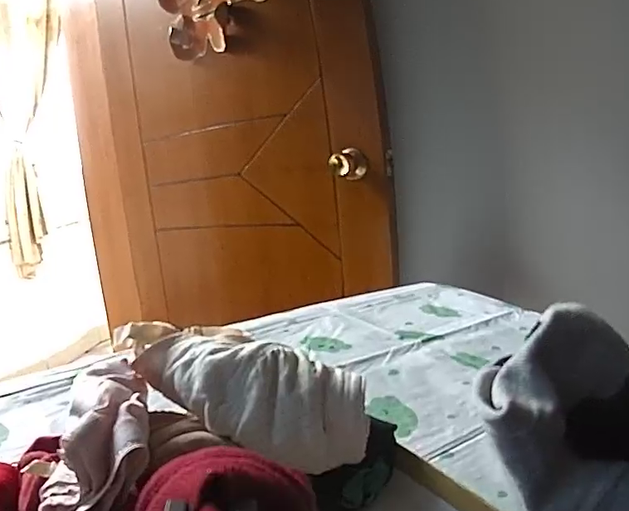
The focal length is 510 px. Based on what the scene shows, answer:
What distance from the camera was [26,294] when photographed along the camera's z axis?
2.54 meters

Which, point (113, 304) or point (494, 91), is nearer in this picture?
point (494, 91)

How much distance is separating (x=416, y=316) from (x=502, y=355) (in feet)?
0.55

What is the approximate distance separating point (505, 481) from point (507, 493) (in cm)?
1.3

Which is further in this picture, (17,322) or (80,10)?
(17,322)

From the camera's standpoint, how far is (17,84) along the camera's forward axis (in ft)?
7.89

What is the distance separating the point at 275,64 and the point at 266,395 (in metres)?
0.93

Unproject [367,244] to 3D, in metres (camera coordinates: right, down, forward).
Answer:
(0.109, -0.025, 1.054)

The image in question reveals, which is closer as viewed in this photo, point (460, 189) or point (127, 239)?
point (460, 189)

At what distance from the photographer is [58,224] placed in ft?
8.76

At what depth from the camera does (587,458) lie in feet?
0.40

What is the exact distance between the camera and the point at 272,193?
1.13 meters

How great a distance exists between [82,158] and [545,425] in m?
1.61

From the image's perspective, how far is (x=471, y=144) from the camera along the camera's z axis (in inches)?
38.41

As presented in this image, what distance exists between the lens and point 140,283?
141.6cm

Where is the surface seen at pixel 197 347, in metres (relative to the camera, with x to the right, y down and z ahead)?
(-0.071, 0.056, 0.300)

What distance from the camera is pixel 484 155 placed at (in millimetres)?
968

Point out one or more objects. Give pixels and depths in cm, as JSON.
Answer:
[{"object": "wooden door", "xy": [251, 154], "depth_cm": 113.0}, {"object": "white roll", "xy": [268, 395], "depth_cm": 26.5}]
